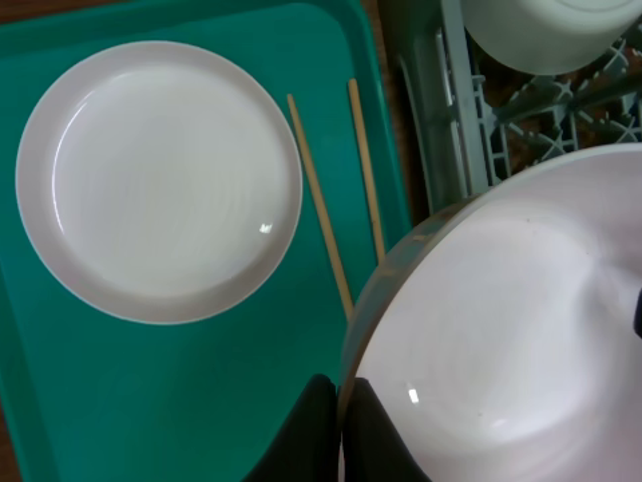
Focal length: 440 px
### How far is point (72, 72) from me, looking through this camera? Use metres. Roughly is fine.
0.29 metres

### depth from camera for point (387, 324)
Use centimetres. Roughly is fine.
12 centimetres

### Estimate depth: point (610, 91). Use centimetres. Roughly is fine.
26 centimetres

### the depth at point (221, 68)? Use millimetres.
292 millimetres

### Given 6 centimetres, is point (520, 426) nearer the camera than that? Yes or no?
no

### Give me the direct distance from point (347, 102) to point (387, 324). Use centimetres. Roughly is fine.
23 centimetres

